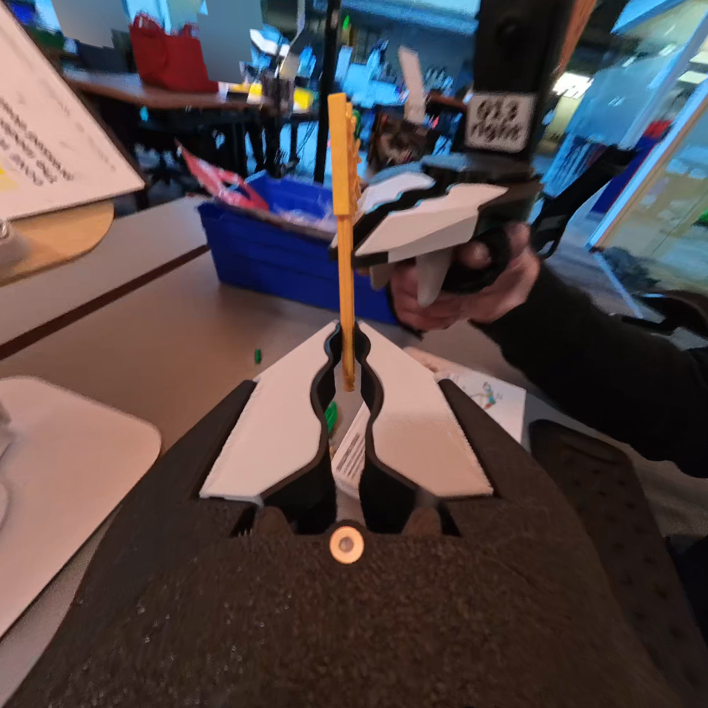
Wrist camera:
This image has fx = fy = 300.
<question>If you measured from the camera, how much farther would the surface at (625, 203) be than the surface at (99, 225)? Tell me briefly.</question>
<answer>2937 mm farther.</answer>
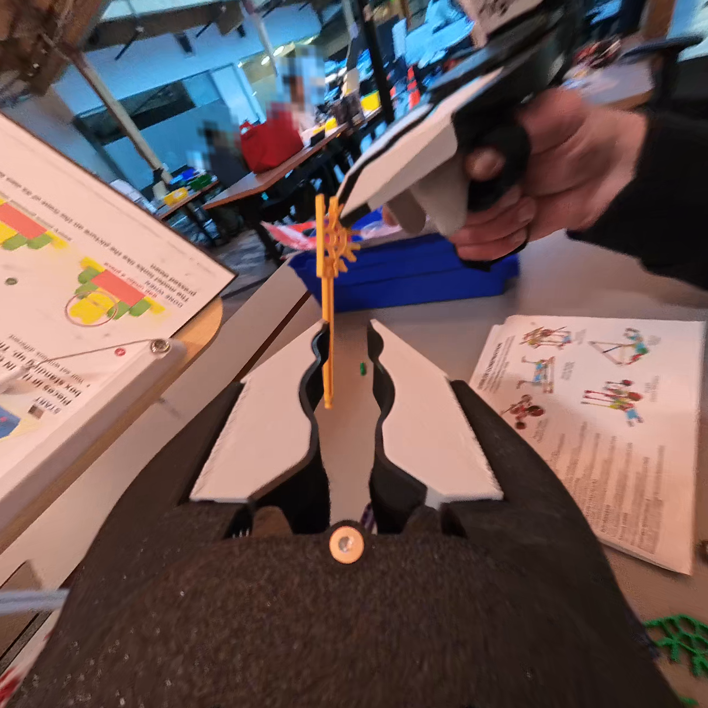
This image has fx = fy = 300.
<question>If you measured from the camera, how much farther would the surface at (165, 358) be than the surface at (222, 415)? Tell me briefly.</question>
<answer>123 mm farther.</answer>
